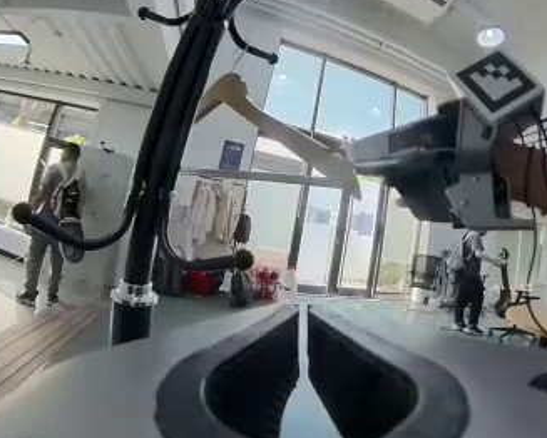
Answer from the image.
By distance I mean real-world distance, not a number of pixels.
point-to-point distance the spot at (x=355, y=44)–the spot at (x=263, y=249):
14 feet
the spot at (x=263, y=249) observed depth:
13 feet
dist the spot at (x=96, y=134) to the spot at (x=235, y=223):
8 feet
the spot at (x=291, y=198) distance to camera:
13 feet
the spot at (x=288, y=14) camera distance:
12 feet
